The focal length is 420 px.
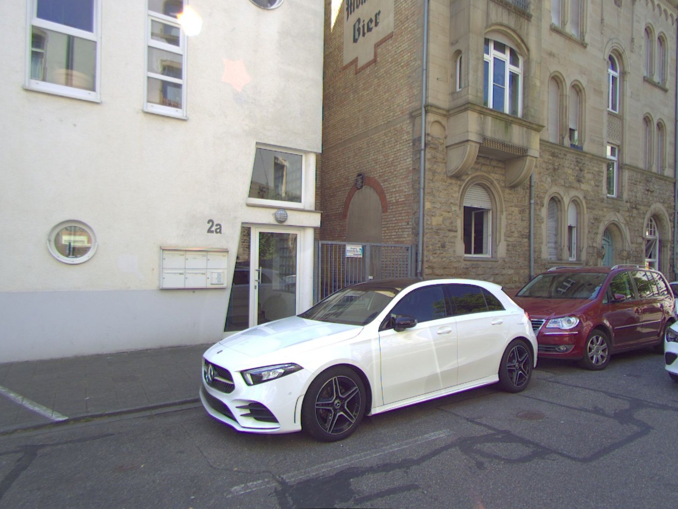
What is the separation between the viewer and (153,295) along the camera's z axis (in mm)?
7267

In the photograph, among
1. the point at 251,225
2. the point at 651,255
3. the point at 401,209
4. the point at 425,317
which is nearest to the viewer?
the point at 425,317

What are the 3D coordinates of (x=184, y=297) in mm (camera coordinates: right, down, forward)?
(-2784, 734, 7551)

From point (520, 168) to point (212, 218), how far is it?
346 inches

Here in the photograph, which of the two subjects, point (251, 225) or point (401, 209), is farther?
point (401, 209)

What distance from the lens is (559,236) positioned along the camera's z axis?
555 inches

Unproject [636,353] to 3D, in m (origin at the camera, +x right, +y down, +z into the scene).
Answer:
(5.29, 1.69, 7.31)

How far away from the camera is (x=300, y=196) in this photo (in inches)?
352

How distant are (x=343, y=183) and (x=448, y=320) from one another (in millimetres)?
9677

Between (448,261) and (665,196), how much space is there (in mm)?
14045

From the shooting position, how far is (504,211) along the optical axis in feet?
40.9

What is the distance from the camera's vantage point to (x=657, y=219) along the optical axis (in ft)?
59.9

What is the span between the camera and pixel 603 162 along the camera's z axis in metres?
17.6

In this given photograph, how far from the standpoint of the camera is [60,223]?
21.9 feet

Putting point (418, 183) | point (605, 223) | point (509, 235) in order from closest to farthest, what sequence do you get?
1. point (418, 183)
2. point (509, 235)
3. point (605, 223)

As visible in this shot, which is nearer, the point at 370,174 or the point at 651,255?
the point at 370,174

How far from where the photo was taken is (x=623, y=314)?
6893 millimetres

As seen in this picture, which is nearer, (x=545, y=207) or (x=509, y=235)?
(x=509, y=235)

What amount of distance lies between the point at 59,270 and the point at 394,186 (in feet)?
26.5

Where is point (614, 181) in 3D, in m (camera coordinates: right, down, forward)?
(10.92, -2.79, 16.38)

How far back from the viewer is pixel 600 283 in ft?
22.0

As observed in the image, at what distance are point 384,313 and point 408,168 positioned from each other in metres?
7.57

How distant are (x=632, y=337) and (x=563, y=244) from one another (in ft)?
24.8
